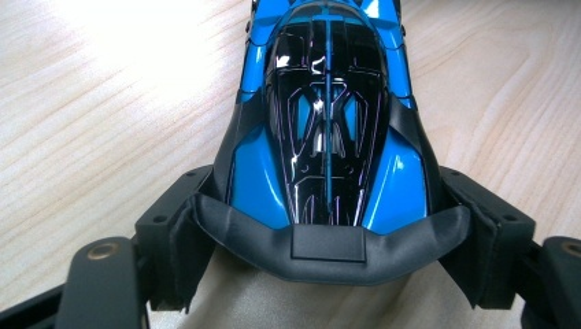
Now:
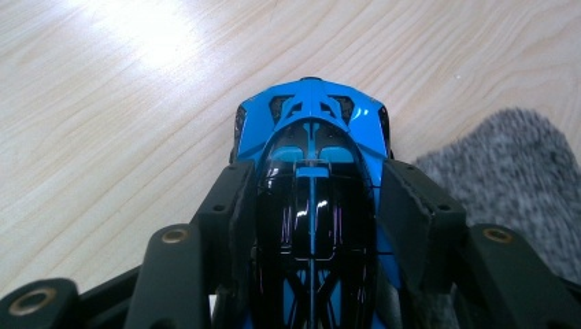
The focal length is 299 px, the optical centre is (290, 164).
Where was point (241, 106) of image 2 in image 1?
out of view
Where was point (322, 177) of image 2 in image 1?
[337, 20]
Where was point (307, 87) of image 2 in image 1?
out of view
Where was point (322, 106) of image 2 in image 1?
out of view
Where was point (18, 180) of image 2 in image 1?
[30, 61]
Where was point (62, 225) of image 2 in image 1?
[72, 97]
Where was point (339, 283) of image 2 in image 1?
[354, 99]
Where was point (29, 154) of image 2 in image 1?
[42, 42]
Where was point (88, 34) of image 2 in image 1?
out of view
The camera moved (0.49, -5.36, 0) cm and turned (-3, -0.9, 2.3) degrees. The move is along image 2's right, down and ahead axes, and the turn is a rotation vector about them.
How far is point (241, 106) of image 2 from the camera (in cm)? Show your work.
Same point in image 1: out of view, so can't triangulate
Depth by eye: about 12.4 cm
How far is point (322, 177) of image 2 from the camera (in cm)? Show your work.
Same point in image 1: (337, 20)
Lens distortion: small
Corrected for the turn = (337, 20) rotated by (3, 0.9, -2.3) degrees = (337, -2)
Disparity in y = -2 - 177 = -179 px
Pixels from centre = -2 - 164 = -166 px
Depth = (focal length * move down - pixels from centre * move ahead) / disparity = (299 * (-5.36) - (-166) * 0) / (-179) = (-1602.64 - 0) / (-179) = -1602.64 / (-179) = 9.0 cm
